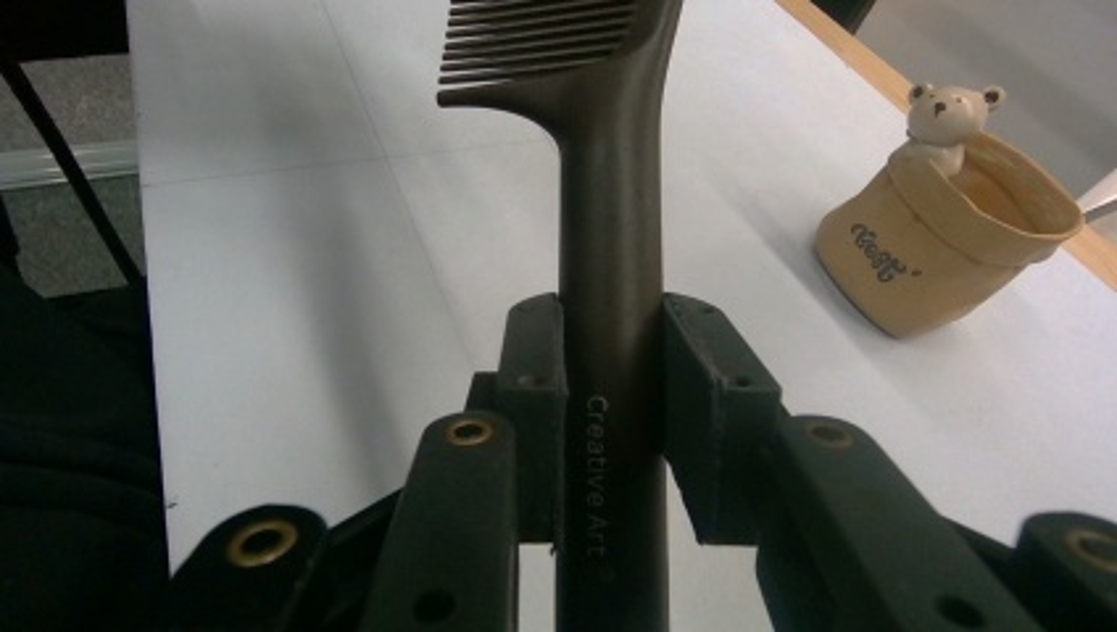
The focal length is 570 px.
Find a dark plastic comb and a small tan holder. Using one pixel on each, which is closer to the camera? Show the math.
Dark plastic comb: pixel (551, 59), depth ≈ 9.4 cm
Small tan holder: pixel (933, 238), depth ≈ 24.9 cm
Compare the depths: 9.4 < 24.9
Answer: dark plastic comb
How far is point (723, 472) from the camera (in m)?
0.070
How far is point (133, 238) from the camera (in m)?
1.010
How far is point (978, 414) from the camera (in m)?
0.270
